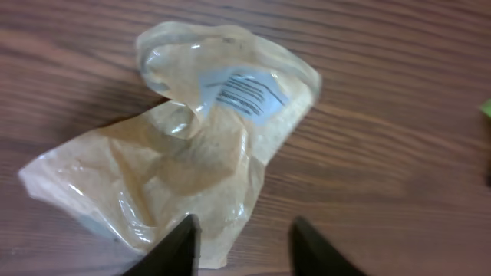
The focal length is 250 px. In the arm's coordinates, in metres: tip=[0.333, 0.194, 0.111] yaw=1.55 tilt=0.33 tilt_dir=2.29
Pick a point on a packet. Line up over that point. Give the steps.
Packet: at (169, 165)
Spot straight below the gripper: (217, 170)
Offset right in the image ~ -0.029 m
Offset up in the image ~ 0.004 m
Image right, in the arm's axes = (cos(yaw), sin(yaw)) = (cos(1.55), sin(1.55)) = (0.021, 1.000)
Image up, in the arm's axes = (-sin(yaw), cos(yaw)) = (-1.000, 0.021)
Move = offset right * image right + offset up * image up = -0.029 * (0.021, 1.000) + 0.004 * (-1.000, 0.021) = (-0.005, -0.029) m
Goal = tip + move = (0.333, 0.194) + (-0.005, -0.029) = (0.328, 0.165) m
Distance to move = sqrt((-0.005)**2 + (-0.029)**2) = 0.029 m
Lined up before moving (within 0.02 m)? 0.029 >= 0.02, so no
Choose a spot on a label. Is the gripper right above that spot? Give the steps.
Label: at (241, 88)
Spot straight below the gripper: (217, 170)
Offset right in the image ~ 0.016 m
Offset up in the image ~ 0.051 m
Image right, in the arm's axes = (cos(yaw), sin(yaw)) = (cos(1.55), sin(1.55)) = (0.021, 1.000)
Image up, in the arm's axes = (-sin(yaw), cos(yaw)) = (-1.000, 0.021)
Move = offset right * image right + offset up * image up = 0.016 * (0.021, 1.000) + 0.051 * (-1.000, 0.021) = (-0.051, 0.017) m
Goal = tip + move = (0.333, 0.194) + (-0.051, 0.017) = (0.282, 0.211) m
Distance to move = sqrt((-0.051)**2 + 0.017**2) = 0.054 m
Lined up (within 0.02 m)? 0.054 >= 0.02, so no
